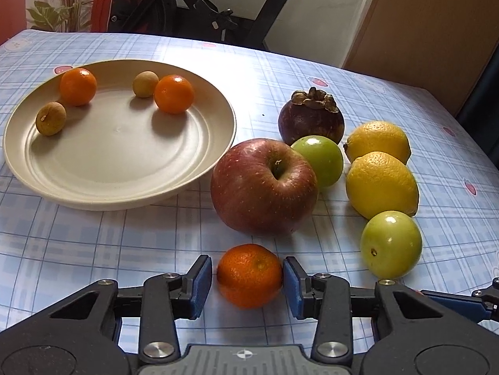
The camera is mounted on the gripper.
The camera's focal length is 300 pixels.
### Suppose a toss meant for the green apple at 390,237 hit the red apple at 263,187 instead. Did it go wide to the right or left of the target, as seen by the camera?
Left.

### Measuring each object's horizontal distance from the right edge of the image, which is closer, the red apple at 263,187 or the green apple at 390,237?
The green apple.

